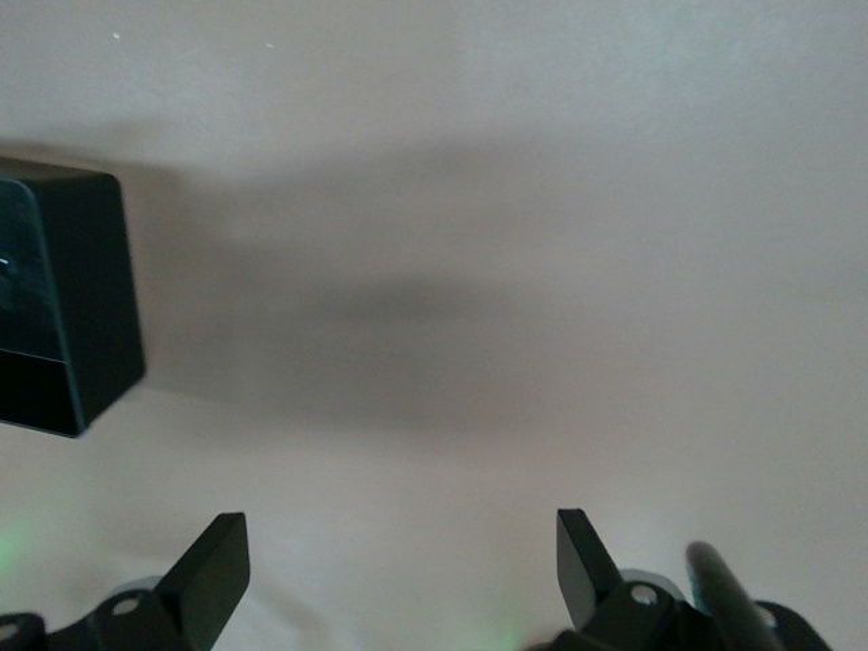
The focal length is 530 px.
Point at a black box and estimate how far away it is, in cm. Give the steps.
Pixel: (71, 338)
Opposite edges: (72, 170), (72, 436)
Span in the image = 436 - 170 = 266 px
Physical span: about 24.3 cm
Distance from the camera = focal length * physical span / span in the image = 530 * 24.3 / 266 = 48.4 cm
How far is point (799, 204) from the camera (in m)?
0.40
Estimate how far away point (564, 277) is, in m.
0.46
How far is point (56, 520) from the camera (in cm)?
72.5
